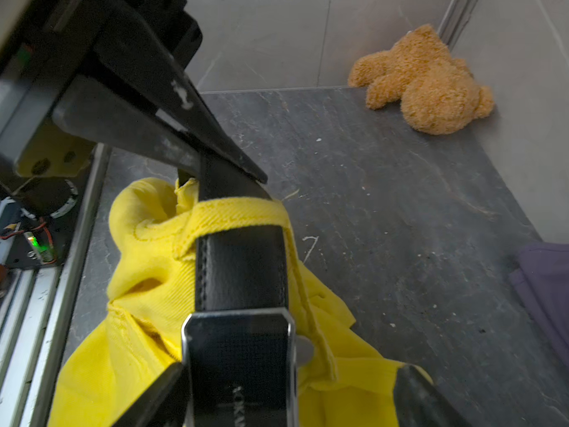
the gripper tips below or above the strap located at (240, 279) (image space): below
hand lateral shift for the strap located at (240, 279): 22mm left
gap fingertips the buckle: 21mm
